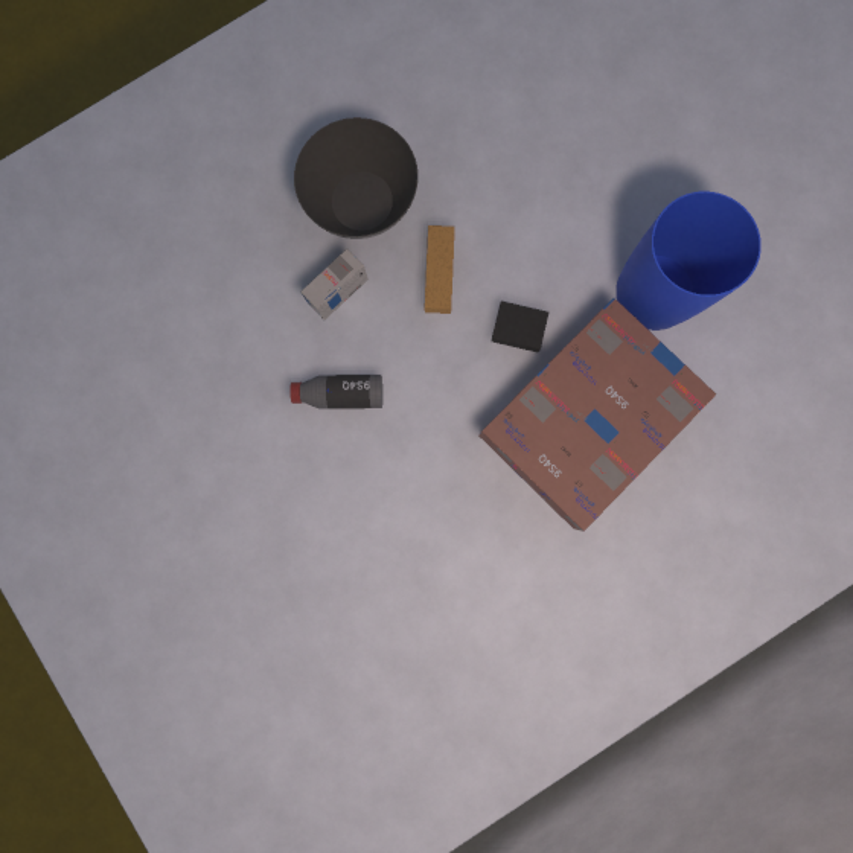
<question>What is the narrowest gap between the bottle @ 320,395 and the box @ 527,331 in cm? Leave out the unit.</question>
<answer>16.3</answer>
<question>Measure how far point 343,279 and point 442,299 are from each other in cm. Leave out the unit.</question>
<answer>14.0</answer>
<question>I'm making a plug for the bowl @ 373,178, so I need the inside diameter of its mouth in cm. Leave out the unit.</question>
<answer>16.5</answer>
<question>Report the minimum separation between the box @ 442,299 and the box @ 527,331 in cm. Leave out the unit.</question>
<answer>6.5</answer>
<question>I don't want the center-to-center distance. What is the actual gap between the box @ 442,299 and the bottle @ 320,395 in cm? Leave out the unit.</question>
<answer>11.1</answer>
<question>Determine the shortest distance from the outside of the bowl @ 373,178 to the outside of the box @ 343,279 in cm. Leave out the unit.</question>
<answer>1.3</answer>
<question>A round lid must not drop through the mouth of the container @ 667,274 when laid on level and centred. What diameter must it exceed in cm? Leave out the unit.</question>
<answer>12.2</answer>
